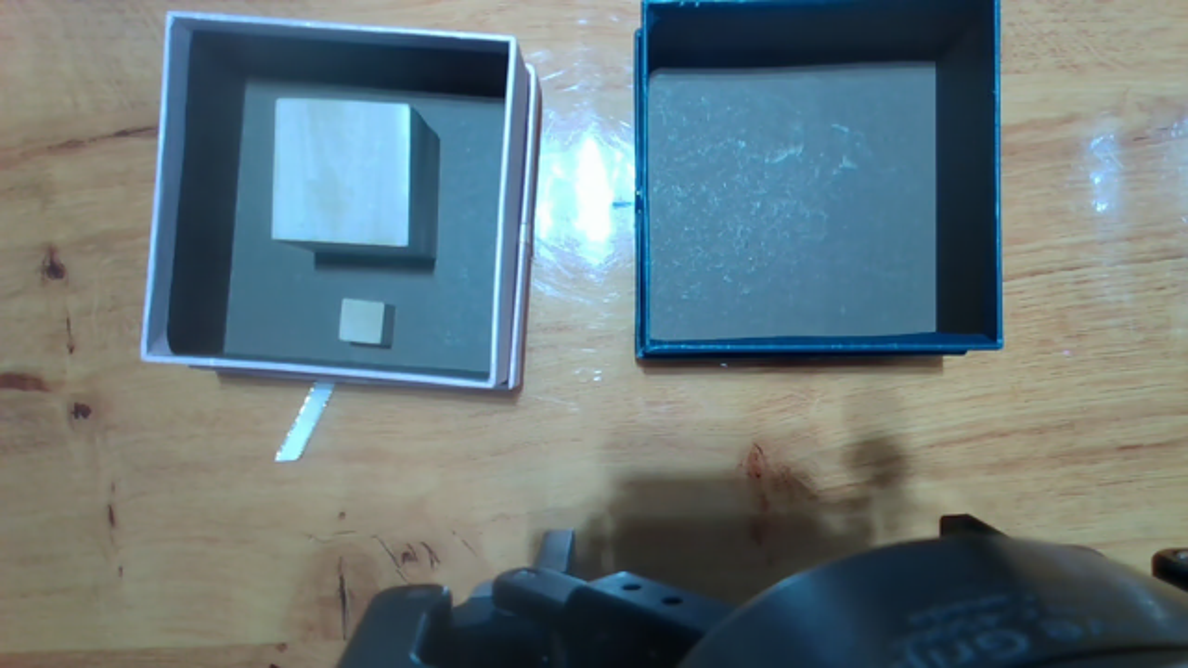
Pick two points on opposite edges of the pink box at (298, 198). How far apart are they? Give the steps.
Physical size ~ 16.0 cm
Edge pixels: (156, 188), (534, 216)
Size in the image = sqrt((534 - 156)**2 + (216 - 188)**2) = 379 px
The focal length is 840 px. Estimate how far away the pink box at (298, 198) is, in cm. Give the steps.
Distance from the camera = focal length * physical size / size in the image = 840 * 16.0 / 379 = 35.5 cm
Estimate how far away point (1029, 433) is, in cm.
42.6
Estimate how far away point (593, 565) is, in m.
0.426
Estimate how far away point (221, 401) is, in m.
0.427
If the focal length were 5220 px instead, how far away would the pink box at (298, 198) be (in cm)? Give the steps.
Distance from the camera = focal length * physical size / size in the image = 5220 * 16.0 / 379 = 220.4 cm
